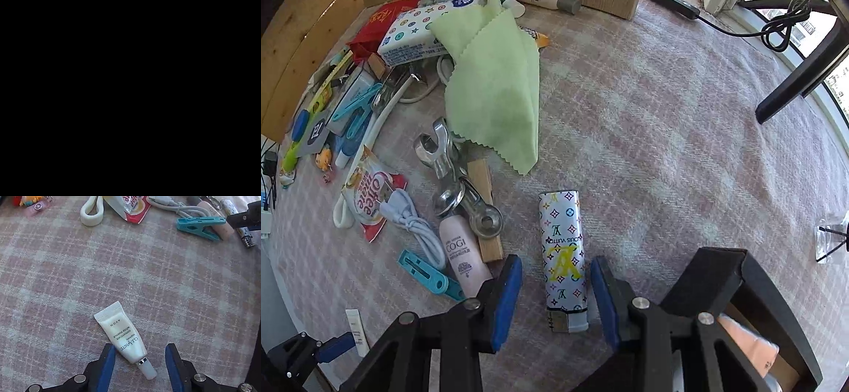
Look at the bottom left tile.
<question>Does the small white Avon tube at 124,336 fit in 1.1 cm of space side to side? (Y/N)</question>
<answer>N</answer>
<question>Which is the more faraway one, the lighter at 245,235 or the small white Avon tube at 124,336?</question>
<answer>The lighter</answer>
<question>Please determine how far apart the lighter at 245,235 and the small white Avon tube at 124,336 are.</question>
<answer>Approximately 20.3 cm</answer>
